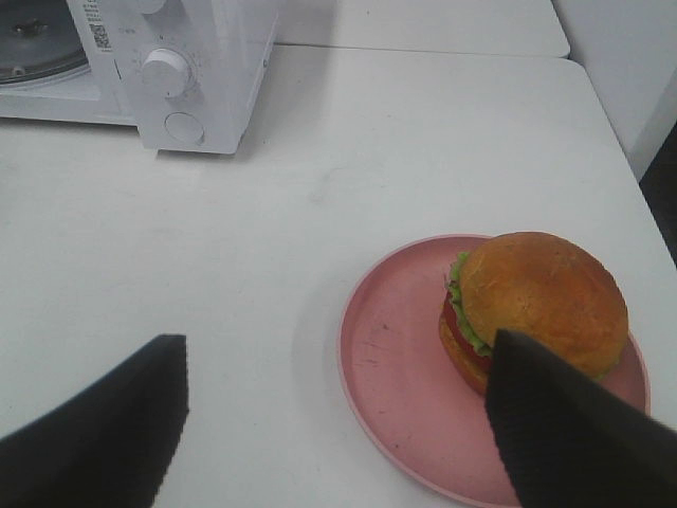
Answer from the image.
- depth excess of the surface at [538, 202] over the surface at [438, 246]: 7 cm.
- camera range to the pink plate at [391, 370]: 38 cm.
- closer to viewer the surface at [85, 153] vs the surface at [63, 261]: The surface at [63, 261].
- the surface at [263, 336] camera range: 41 cm.
- the surface at [567, 289] to the pink plate at [391, 370] dist: 13 cm.
- the surface at [441, 222] depth from viewpoint: 49 cm.
- the surface at [567, 289] depth from viewpoint: 31 cm.
